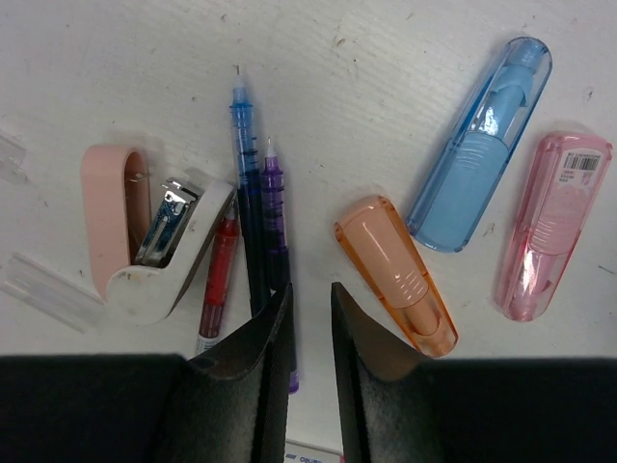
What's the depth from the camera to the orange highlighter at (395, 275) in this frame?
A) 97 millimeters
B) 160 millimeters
B) 160 millimeters

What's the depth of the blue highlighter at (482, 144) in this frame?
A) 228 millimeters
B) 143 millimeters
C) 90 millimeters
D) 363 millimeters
B) 143 millimeters

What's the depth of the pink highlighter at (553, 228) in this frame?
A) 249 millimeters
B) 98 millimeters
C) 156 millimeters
C) 156 millimeters

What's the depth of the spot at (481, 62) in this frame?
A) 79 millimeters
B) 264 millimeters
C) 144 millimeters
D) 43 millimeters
C) 144 millimeters

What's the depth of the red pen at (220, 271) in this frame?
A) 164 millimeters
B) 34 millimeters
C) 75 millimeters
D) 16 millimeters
A) 164 millimeters

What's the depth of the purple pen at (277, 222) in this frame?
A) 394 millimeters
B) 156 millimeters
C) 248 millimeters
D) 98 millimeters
B) 156 millimeters

